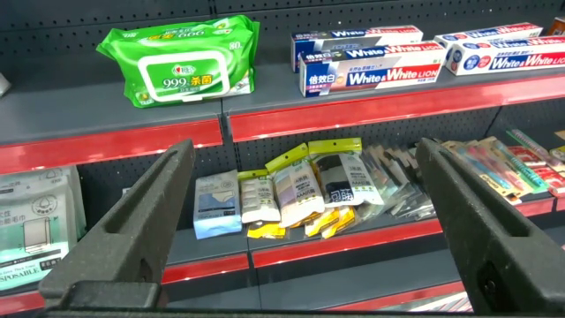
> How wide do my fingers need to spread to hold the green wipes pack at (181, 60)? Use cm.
Roughly 10.6 centimeters.
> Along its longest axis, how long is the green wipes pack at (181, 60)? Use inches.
Around 7.1 inches long.
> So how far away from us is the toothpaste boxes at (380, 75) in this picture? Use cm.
The toothpaste boxes at (380, 75) sits about 43.3 centimeters away.
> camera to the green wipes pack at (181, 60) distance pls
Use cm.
Somewhere near 38.3 centimeters.
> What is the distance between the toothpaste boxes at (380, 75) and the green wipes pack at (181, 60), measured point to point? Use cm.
It's about 28.3 centimeters.
